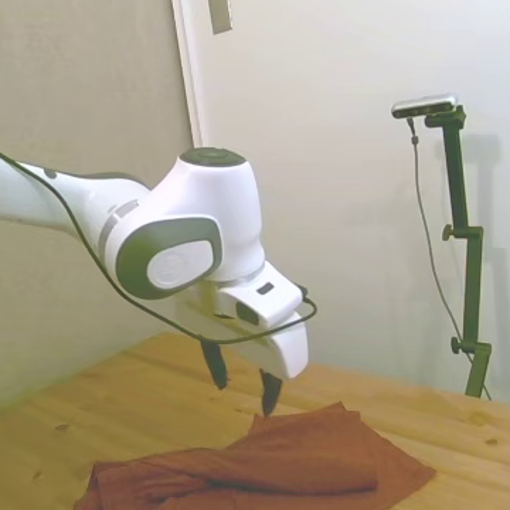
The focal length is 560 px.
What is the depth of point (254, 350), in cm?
65.6
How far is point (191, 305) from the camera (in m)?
0.713
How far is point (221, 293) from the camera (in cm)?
61.1
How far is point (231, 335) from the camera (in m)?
0.675
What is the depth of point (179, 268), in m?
0.543
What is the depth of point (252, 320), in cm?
60.4
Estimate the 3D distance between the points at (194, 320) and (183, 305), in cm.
2.5
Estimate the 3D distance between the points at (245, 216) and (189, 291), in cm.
16.3
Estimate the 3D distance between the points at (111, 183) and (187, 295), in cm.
17.5
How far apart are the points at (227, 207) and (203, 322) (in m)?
0.199
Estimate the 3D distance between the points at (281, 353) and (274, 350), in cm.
1.7
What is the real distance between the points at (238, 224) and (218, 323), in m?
0.160
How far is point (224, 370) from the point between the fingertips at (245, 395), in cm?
4.5
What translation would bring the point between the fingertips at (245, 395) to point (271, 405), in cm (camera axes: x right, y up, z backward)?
3.3, -0.4, 3.9
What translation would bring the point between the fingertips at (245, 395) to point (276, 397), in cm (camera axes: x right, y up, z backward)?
4.0, 0.7, 3.8
